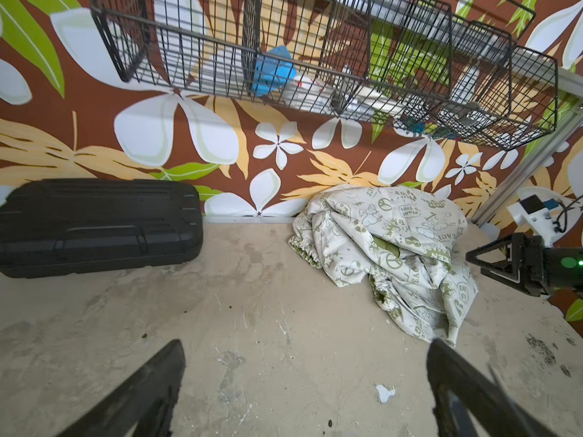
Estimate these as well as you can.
Looking at this image, if the gripper moves 300 mm forward, will the fingertips travel beyond the black case located at (65, 226)? Return a boolean.
True
Is the cloth located at (386, 232) out of reach for the gripper fingertips if they can only go 800 mm in a straight line? Return a boolean.
False
Which side of the image would the cloth located at (386, 232) move toward on its way to the black case located at (65, 226), the left or the right?
Left
